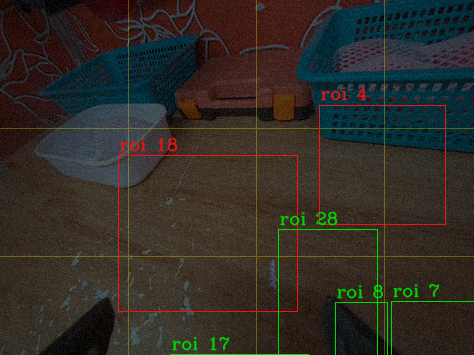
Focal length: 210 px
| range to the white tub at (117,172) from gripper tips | 11.0 inches |
